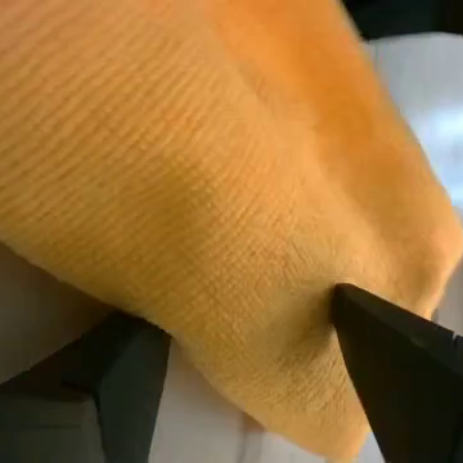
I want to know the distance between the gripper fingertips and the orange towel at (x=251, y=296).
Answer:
0.017 meters.
